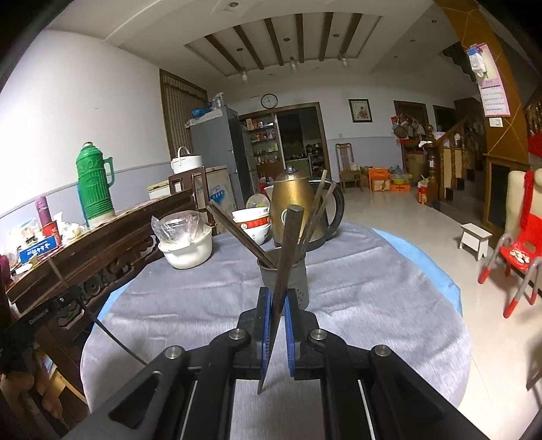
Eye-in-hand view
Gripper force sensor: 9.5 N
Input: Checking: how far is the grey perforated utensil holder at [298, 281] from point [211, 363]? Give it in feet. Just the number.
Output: 1
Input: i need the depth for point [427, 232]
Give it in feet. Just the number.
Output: 6
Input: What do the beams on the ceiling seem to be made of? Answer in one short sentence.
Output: They seem to be made of dark wood.
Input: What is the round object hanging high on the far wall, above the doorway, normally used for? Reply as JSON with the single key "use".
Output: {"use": "telling the time"}
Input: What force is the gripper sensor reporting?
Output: 9.5 N
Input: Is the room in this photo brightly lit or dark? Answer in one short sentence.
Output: The room is brightly lit.
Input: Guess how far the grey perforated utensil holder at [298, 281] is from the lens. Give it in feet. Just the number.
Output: 1
